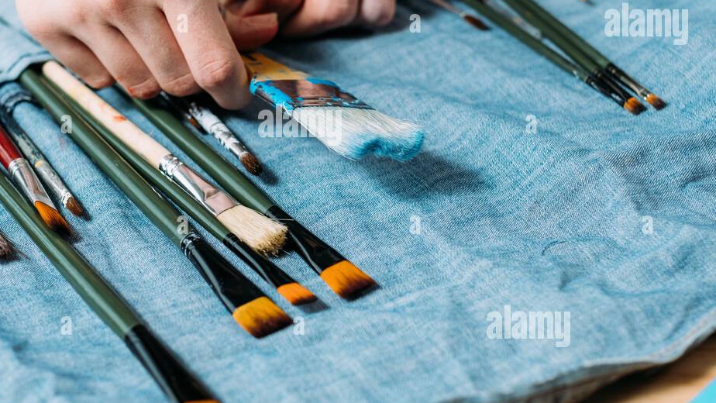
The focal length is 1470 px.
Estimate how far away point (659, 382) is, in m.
0.518
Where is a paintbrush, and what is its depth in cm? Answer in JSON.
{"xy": [99, 296], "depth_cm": 53.3}
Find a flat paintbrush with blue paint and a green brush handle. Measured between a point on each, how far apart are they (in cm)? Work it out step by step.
Flat paintbrush with blue paint: pixel (332, 111), depth ≈ 58.6 cm
Green brush handle: pixel (40, 230), depth ≈ 56.4 cm
Offset in the image plane ≈ 12.2 cm
Depth offset = 58.6 - 56.4 = 2.2 cm
Total distance = √(offset in the image plane² + depth offset²) = √(12.2² + 2.2²) = 12.4 cm
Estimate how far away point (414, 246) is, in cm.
56.1
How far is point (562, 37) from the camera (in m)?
0.675
